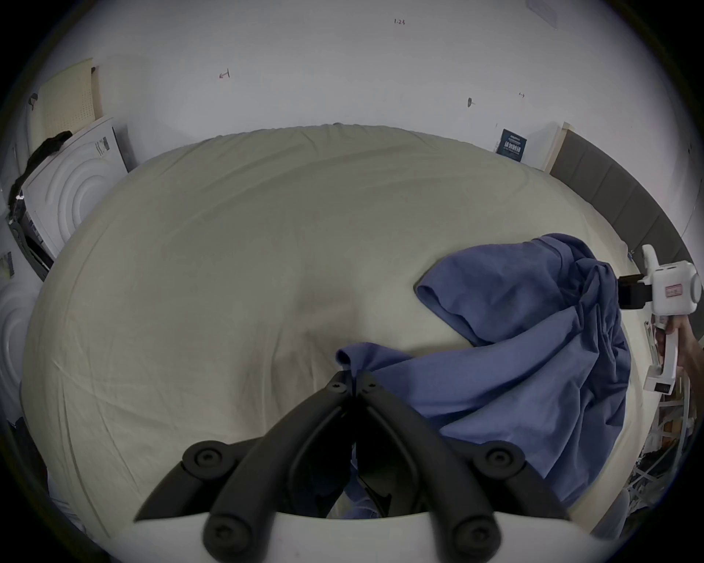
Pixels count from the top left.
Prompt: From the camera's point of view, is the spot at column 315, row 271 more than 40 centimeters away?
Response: no

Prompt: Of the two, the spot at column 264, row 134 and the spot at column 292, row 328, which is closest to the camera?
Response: It's the spot at column 292, row 328.

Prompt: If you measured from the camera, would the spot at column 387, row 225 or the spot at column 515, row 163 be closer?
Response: The spot at column 387, row 225 is the nearer one.

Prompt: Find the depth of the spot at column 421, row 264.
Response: Maybe 18.4 centimeters.

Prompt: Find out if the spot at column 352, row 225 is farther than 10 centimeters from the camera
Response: yes

